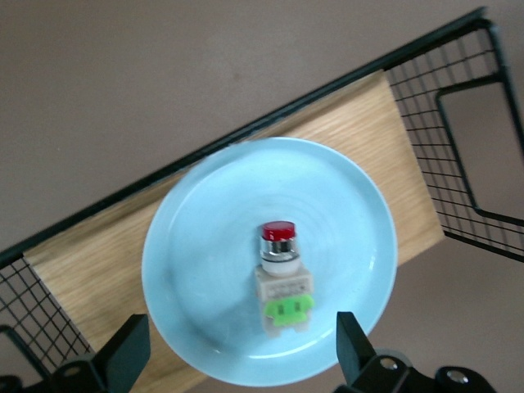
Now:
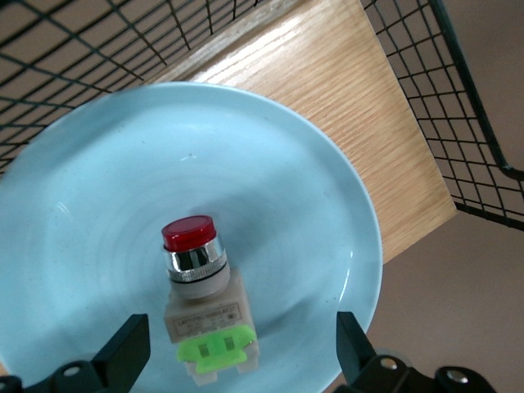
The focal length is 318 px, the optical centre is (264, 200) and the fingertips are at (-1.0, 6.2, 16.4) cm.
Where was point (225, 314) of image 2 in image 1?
[298, 285]
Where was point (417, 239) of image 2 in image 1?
[418, 253]
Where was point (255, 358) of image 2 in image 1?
[309, 322]
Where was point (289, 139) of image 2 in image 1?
[343, 177]
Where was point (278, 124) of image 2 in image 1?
[337, 167]
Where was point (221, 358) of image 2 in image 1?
[290, 317]
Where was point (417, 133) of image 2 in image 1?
[421, 181]
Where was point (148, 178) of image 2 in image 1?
[251, 193]
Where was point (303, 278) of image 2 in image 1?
[340, 273]
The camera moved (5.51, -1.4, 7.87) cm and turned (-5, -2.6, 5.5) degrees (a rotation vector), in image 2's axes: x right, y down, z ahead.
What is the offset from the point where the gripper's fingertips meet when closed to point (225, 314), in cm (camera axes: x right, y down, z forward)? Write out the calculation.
In image 1: (298, 285)
Lens distortion: small
Corrected for the turn = (298, 285) rotated by (5, 2.6, -5.5) degrees = (318, 252)
Shift in x = 318 - 225 = 93 px
Pixels from centre = 318 - 264 = 54 px
Depth = (focal length × move right - pixels from centre × move ahead) / shift = (318 × 5.51 - 54 × 7.87) / 93 = (1752.18 - 424.98) / 93 = 1327.2 / 93 = 14.3 cm
Right of the camera = (x - centre x) × depth / focal length = (225 - 264) × 14.3 / 318 = -1.8 cm
Down from the camera = (y - centre y) × depth / focal length = (314 - 200) × 14.3 / 318 = 5.1 cm
Offset = (right, down, depth) - fingertips = (-1.8, 5.1, 14.3) - (-1.0, 6.2, 16.4) = (-0.8, -1.1, -2.1) cm
Between the fingers? maybe
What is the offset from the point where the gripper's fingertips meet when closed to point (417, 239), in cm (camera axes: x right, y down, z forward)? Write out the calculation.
In image 1: (418, 253)
Lens distortion: small
Corrected for the turn = (418, 253) rotated by (5, 2.6, -5.5) degrees = (438, 210)
Shift in y = 210 - 239 = -29 px
Pixels from centre = 210 - 200 = 10 px
Depth = (focal length × move down - pixels from centre × move ahead) / shift = (318 × (-1.4) - 10 × 7.87) / (-29) = (-445.2 - 78.7) / (-29) = -523.9 / (-29) = 18.1 cm
Right of the camera = (x - centre x) × depth / focal length = (417 - 264) × 18.1 / 318 = 8.7 cm
Down from the camera = (y - centre y) × depth / focal length = (239 - 200) × 18.1 / 318 = 2.2 cm
Offset = (right, down, depth) - fingertips = (8.7, 2.2, 18.1) - (-1.0, 6.2, 16.4) = (9.7, -4.0, 1.7) cm
Between the fingers? no
